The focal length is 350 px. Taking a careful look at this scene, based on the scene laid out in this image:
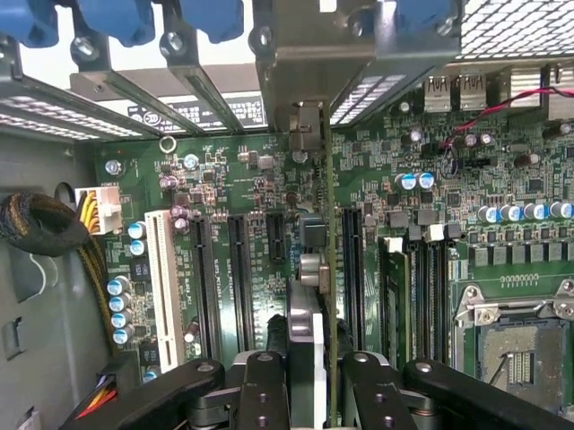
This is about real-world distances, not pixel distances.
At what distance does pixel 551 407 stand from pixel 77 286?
273mm

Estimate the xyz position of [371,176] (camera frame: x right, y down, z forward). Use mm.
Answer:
(46, -23, 191)

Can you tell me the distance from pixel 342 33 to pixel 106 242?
0.550 feet

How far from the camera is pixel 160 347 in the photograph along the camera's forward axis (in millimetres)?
185

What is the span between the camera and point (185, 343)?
0.639 feet

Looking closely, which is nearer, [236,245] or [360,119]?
[360,119]

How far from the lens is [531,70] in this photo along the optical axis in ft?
0.52

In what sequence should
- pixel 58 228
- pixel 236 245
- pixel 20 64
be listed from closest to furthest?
1. pixel 20 64
2. pixel 58 228
3. pixel 236 245

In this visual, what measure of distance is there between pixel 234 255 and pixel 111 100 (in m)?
0.10

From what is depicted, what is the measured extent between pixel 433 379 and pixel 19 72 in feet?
0.42

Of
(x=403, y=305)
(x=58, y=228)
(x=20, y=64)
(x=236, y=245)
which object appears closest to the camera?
(x=20, y=64)

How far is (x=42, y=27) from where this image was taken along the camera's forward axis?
7.2 centimetres

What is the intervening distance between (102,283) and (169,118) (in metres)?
0.10

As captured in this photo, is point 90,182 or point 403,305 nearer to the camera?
point 403,305

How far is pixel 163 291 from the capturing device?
184mm

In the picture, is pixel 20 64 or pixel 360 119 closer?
pixel 20 64

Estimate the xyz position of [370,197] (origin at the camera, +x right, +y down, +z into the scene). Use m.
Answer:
(0.046, -0.012, 0.192)

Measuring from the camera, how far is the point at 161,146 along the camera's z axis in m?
0.19

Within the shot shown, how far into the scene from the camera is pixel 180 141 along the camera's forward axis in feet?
0.61

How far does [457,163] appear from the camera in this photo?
189 mm

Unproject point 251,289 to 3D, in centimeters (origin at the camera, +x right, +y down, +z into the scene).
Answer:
(-1.9, 3.9, 19.5)

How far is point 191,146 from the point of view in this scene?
7.39 inches

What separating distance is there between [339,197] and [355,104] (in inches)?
2.69
